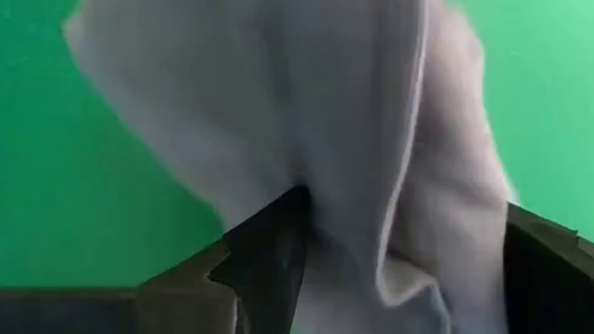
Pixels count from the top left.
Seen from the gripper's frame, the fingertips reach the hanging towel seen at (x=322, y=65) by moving 2 cm to the left, 4 cm up and 1 cm back.
